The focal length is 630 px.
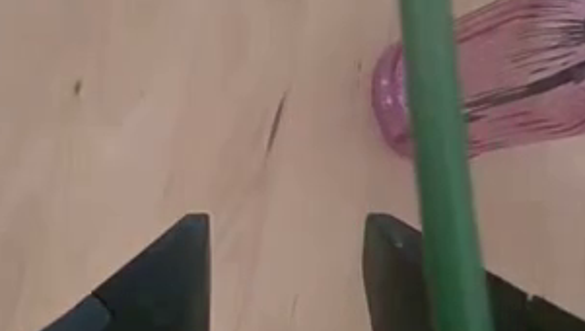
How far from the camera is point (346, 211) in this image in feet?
0.96

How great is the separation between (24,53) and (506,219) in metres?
0.25

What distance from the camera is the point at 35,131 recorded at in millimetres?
231

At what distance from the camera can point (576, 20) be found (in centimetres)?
23.4

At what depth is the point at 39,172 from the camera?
23.0 cm

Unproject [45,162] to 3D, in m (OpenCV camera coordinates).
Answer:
(-0.094, -0.001, 0.231)

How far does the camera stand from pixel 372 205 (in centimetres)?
30.0

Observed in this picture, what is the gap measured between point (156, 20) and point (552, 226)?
0.767 feet

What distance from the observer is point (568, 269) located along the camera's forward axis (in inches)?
13.95

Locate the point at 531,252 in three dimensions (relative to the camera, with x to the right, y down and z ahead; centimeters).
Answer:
(12.1, 4.4, 34.4)

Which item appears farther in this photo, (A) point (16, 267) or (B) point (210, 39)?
(B) point (210, 39)

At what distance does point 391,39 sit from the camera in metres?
0.32

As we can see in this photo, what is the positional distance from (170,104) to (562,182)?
22.3 cm

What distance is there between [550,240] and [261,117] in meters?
0.18

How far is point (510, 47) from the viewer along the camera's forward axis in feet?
0.81

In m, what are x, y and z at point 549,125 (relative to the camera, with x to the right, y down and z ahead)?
(0.097, -0.016, 0.255)

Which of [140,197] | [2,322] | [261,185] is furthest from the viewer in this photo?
[261,185]

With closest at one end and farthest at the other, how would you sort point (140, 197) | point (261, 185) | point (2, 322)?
point (2, 322) < point (140, 197) < point (261, 185)

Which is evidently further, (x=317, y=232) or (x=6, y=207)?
(x=317, y=232)

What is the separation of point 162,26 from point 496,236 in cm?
19.7

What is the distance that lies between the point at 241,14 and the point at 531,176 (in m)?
0.18

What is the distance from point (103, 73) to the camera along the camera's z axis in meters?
0.25

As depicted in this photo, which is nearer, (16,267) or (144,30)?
(16,267)
